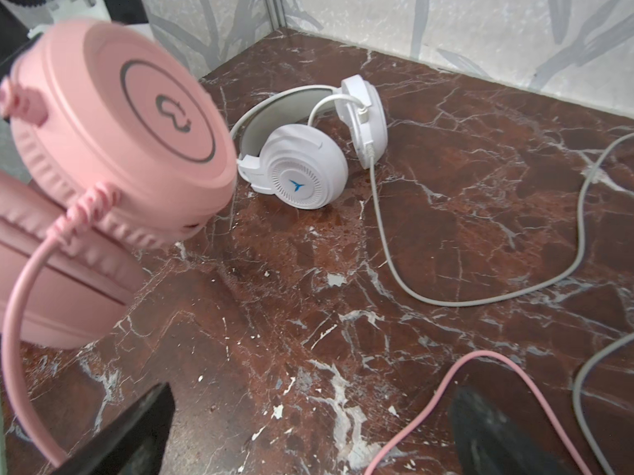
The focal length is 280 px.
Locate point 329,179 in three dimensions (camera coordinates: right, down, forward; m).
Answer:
(0.013, -0.056, 0.290)

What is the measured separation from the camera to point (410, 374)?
237 millimetres

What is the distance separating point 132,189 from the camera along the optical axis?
0.11m

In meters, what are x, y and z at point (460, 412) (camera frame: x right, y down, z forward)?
(0.044, 0.051, 0.088)

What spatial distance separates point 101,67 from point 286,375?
23.8cm

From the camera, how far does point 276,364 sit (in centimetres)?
26.0

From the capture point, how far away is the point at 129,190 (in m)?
0.11

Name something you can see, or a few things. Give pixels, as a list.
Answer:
- pink cable (477, 354)

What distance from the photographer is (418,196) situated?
334 mm

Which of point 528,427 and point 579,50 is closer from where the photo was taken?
point 528,427

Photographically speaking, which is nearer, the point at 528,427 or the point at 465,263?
the point at 528,427

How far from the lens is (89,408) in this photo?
0.27 m

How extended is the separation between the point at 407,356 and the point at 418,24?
1.677 feet

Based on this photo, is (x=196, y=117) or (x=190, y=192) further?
(x=196, y=117)

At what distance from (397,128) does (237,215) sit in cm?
25.1

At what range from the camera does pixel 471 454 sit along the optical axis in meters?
0.08

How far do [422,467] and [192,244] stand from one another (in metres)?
0.32

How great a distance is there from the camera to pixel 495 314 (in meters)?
0.25
